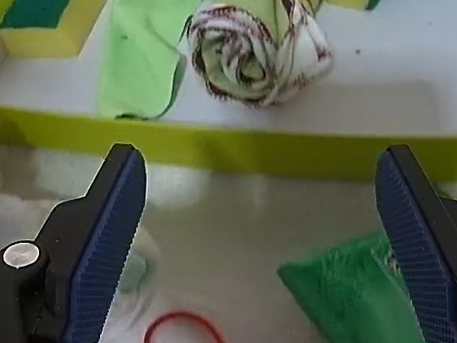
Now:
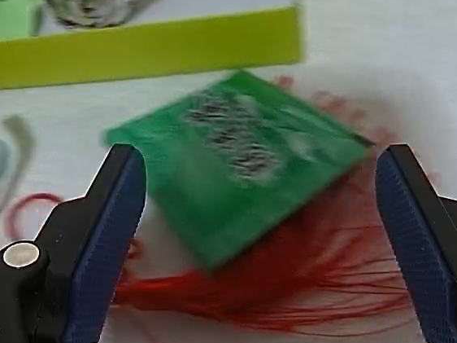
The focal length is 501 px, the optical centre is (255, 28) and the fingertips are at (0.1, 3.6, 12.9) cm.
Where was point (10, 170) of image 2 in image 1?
[148, 283]
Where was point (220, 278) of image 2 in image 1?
out of view
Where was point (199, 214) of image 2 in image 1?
out of view
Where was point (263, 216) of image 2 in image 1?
out of view
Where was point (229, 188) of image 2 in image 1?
out of view
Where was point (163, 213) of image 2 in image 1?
out of view
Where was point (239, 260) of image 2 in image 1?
out of view
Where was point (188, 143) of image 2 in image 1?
[385, 294]
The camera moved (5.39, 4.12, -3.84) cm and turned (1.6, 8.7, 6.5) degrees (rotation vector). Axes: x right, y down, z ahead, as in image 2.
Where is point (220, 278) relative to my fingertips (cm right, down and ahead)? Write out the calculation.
Same point in image 1: out of view, so can't triangulate
Estimated depth: about 14.6 cm
Right of the camera: about -1.1 cm
Down from the camera: about 8.0 cm
Offset = (right, down, depth) - fingertips = (-1.1, 8.0, 14.6) - (0.1, 3.6, 12.9) = (-1.2, 4.4, 1.7) cm
Between the fingers? no
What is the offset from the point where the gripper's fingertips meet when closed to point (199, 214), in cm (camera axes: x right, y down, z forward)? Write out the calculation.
Same point in image 1: out of view, so can't triangulate
Estimated depth: about 15.7 cm
Right of the camera: about -1.9 cm
Down from the camera: about 6.1 cm
Offset = (right, down, depth) - fingertips = (-1.9, 6.1, 15.7) - (0.1, 3.6, 12.9) = (-2.0, 2.5, 2.8) cm
Between the fingers? no
